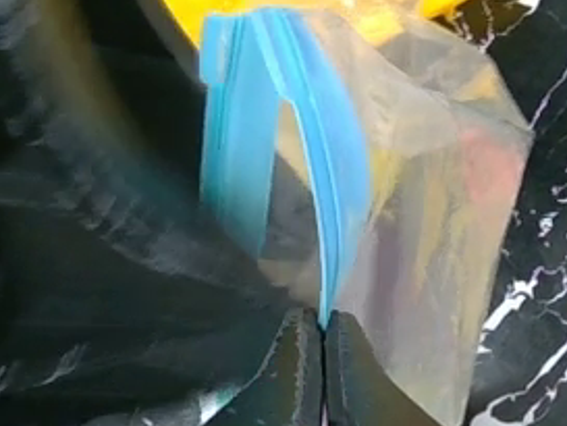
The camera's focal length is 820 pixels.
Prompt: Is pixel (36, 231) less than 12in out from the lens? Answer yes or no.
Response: Yes.

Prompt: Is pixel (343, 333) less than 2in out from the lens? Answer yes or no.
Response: No.

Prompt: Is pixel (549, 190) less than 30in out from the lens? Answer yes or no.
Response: Yes.

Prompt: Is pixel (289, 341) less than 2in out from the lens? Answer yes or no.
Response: No.

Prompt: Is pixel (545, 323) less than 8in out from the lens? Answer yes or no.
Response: No.

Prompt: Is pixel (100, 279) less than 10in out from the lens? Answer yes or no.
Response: Yes.

